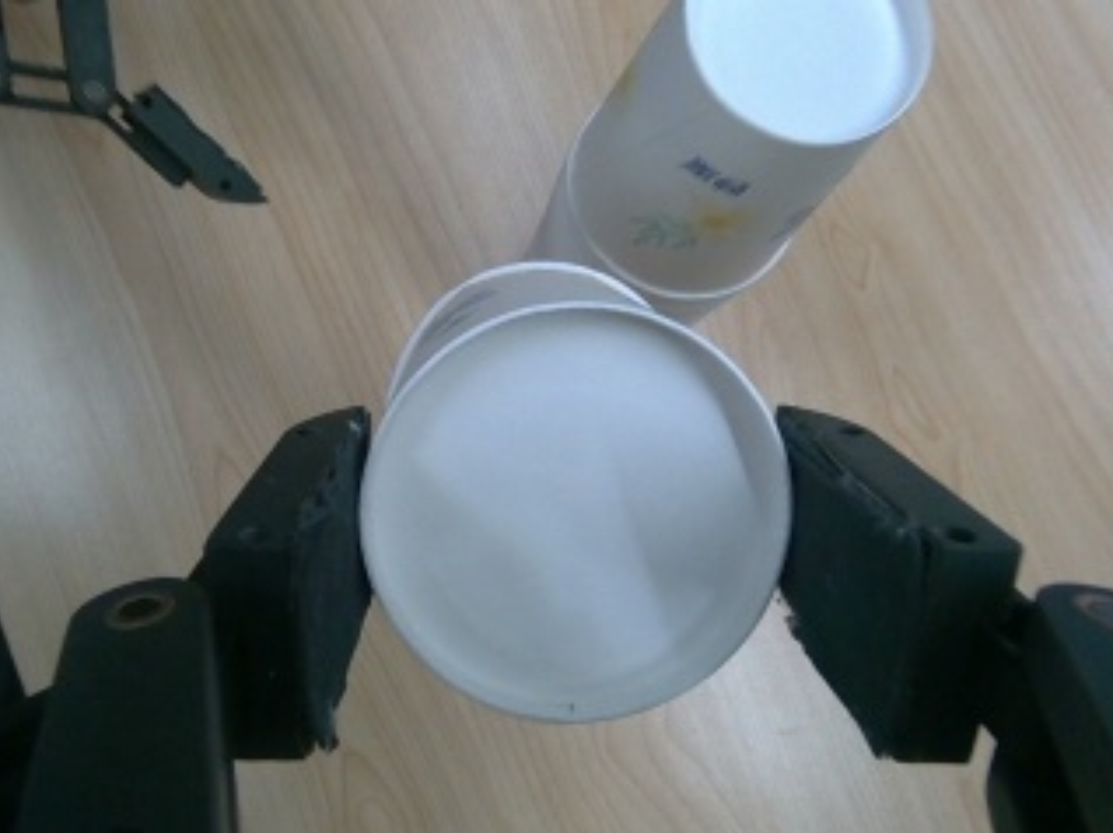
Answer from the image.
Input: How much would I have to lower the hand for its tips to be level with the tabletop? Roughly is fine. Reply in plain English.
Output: The drop is 8 in.
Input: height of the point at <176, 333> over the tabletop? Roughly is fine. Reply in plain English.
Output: Its height is 0 in.
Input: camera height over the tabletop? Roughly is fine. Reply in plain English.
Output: It's 12 in up.
